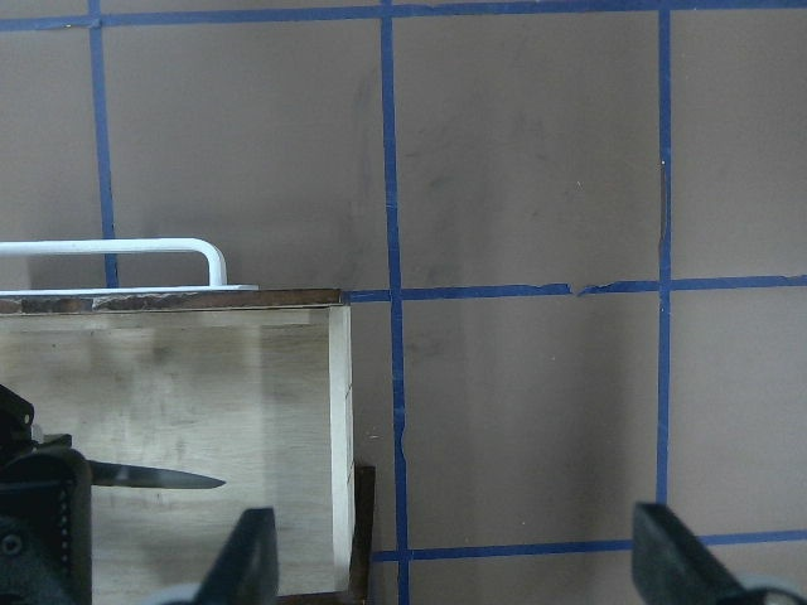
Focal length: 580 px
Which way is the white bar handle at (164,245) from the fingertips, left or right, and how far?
Left: 16.3 cm.
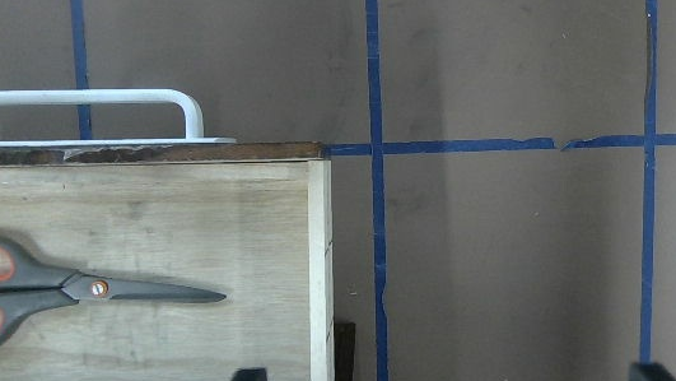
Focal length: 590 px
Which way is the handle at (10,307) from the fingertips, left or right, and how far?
Left: 26.3 cm.
